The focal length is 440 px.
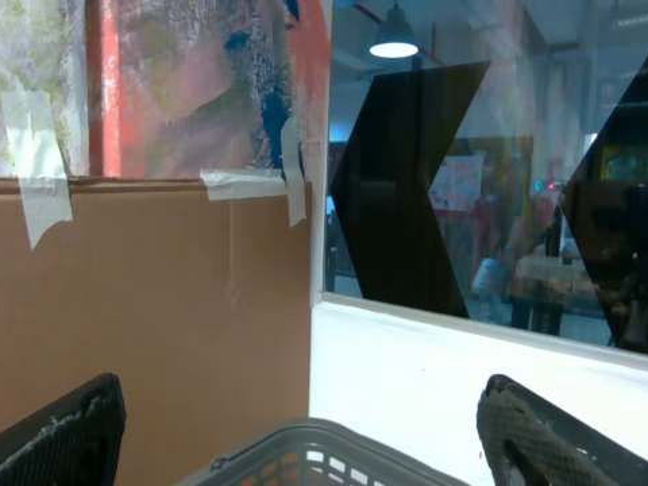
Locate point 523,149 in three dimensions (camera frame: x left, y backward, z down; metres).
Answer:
(-0.307, -0.695, -0.145)

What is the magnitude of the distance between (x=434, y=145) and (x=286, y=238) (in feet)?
1.001

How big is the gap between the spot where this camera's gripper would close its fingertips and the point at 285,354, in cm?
75.6

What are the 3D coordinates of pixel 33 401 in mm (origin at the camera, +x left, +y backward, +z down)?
(322, -462, 176)

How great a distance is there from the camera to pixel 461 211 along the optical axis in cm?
75.7

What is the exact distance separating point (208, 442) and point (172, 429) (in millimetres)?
85

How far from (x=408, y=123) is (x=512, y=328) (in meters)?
0.391

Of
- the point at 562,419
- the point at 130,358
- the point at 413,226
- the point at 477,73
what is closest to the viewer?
the point at 562,419

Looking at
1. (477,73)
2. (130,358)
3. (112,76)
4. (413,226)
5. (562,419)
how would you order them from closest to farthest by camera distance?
(562,419), (112,76), (130,358), (477,73), (413,226)

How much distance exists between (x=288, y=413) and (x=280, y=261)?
12.11 inches

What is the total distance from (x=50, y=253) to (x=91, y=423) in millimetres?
459

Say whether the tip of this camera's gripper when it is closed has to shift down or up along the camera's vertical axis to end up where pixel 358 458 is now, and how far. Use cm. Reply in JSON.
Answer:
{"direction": "down", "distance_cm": 24.3}

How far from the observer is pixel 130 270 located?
54.6 centimetres

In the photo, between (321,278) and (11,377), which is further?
(321,278)

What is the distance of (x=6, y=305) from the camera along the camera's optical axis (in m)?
0.433

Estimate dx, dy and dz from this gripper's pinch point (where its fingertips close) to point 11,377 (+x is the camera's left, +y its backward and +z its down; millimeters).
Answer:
(326, -348, 109)

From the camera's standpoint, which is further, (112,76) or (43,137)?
(112,76)

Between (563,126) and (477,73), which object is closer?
(563,126)

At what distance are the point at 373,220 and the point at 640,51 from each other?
1.513 ft

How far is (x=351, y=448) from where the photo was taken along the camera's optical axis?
570 millimetres

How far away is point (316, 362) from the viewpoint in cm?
90.5

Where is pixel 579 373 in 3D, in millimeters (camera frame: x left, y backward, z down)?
(-370, -653, 189)

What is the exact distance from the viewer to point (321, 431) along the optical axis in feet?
1.965

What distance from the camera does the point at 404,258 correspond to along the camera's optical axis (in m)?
0.821

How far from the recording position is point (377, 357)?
82.9cm

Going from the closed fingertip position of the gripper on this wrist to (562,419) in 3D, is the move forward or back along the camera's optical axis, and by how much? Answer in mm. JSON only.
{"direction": "back", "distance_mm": 22}

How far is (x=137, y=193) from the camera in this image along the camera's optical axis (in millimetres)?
545
